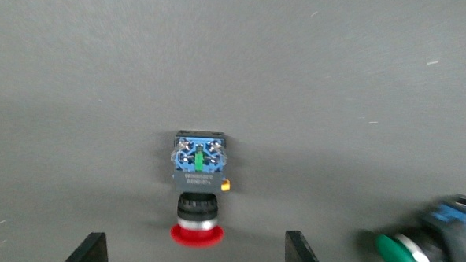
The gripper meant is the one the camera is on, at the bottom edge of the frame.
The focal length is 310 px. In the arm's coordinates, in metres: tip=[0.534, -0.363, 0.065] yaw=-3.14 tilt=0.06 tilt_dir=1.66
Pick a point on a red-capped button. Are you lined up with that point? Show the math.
Red-capped button: at (197, 183)
Where the gripper would land: (201, 218)
Error right in the image: about -0.002 m
Error up in the image: about 0.024 m
Image right, in the arm's axes = (cos(yaw), sin(yaw)) = (cos(-3.14), sin(-3.14)) = (-1.000, -0.002)
Image up, in the arm's axes = (-sin(yaw), cos(yaw)) = (0.002, -1.000)
Move = error right * image right + error up * image up = -0.002 * (-1.000, -0.002) + 0.024 * (0.002, -1.000) = (0.002, -0.024) m
Goal = tip + move = (0.534, -0.363) + (0.002, -0.024) = (0.536, -0.387) m
Distance to move = sqrt(0.002^2 + (-0.024)^2) = 0.024 m
Lined up (within 0.02 m)? 0.024 >= 0.02, so no
